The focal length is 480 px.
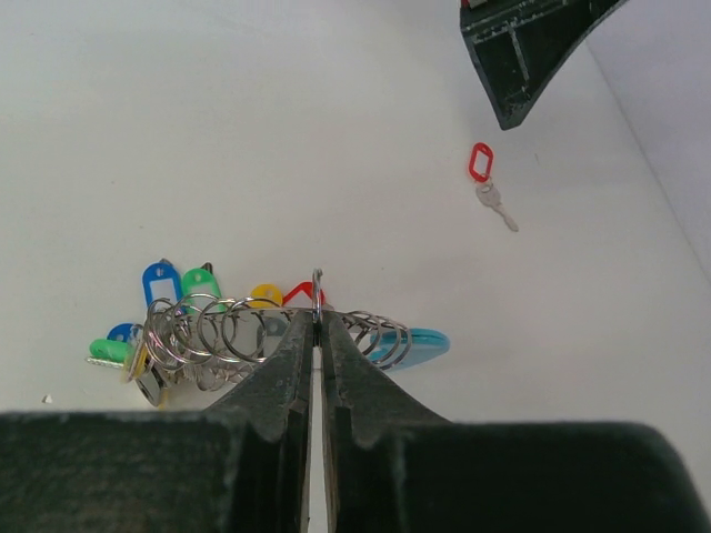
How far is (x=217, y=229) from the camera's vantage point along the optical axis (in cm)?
32.8

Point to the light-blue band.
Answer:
(418, 349)

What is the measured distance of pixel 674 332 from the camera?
1.589 ft

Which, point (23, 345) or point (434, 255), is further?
point (434, 255)

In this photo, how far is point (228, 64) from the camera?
0.382 meters

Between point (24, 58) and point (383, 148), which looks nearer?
point (24, 58)

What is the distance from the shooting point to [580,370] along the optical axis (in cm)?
41.8

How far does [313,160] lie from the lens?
1.255 feet

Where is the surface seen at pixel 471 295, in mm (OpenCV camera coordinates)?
(94, 24, 399)

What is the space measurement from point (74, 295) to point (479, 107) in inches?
15.92

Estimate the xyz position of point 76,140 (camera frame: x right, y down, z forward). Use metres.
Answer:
(-0.189, -0.085, 0.308)

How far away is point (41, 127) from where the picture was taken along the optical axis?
0.990 ft

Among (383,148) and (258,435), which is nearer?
(258,435)

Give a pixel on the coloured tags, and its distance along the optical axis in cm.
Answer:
(162,283), 29.7 cm

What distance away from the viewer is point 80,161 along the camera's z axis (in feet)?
0.999

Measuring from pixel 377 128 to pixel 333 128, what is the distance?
4.3 cm

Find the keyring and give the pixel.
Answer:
[220,333]

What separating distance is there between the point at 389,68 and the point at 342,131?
10.0 centimetres

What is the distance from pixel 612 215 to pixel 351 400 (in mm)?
510

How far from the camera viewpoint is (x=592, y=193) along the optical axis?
513 mm
